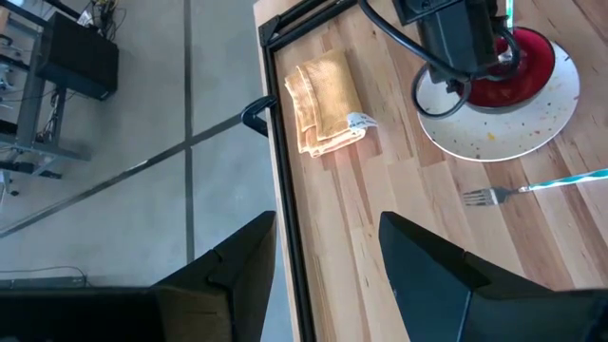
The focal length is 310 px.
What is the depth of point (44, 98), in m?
3.188
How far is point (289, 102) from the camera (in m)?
0.659
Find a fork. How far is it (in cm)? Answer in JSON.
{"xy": [492, 196], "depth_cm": 42.5}
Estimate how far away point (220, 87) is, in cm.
222.1
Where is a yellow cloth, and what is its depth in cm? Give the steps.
Location: (319, 85)
Opposite edges: (294, 109), (358, 96)
Apparent size = sqrt((358 - 294)^2 + (109 - 96)^2) = 65 px
Real size ≈ 13.0 cm
Depth = focal length * real size / apparent size = 310 * 13.0 / 65 = 62.0 cm
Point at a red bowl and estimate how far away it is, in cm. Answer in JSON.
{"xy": [501, 94], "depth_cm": 39.5}
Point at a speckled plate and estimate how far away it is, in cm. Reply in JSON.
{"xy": [480, 137], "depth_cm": 45.1}
